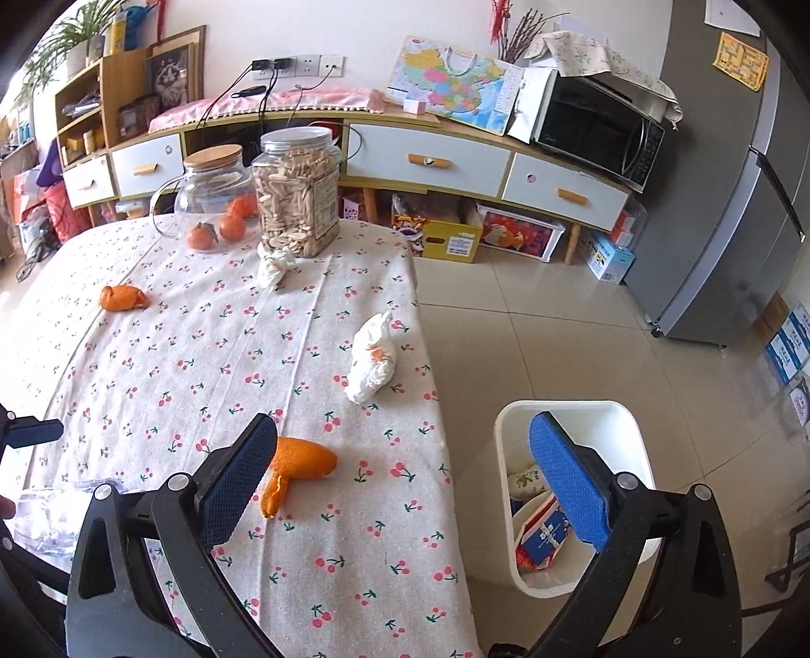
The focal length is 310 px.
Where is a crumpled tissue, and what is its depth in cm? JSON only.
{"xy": [371, 361], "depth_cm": 25.2}
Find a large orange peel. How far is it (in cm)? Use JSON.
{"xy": [298, 463], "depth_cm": 18.5}
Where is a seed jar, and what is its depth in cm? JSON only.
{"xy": [296, 193], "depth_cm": 31.5}
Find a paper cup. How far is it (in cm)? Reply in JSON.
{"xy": [525, 478], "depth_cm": 42.4}
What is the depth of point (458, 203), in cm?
110.0
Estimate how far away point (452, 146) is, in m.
0.77
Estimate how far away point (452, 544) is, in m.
0.18
